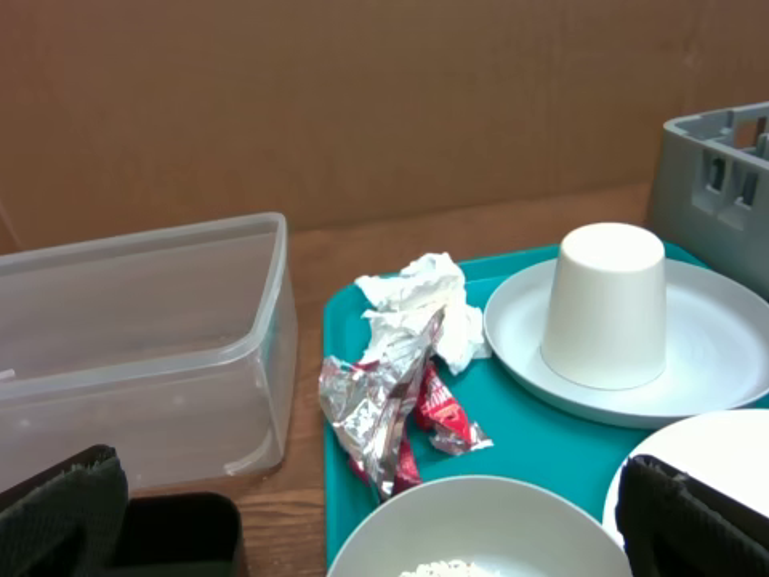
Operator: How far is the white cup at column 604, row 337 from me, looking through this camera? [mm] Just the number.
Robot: 305
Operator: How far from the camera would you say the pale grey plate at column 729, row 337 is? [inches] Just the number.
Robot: 13.7
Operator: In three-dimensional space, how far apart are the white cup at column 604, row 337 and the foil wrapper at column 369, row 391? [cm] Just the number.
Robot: 14.2
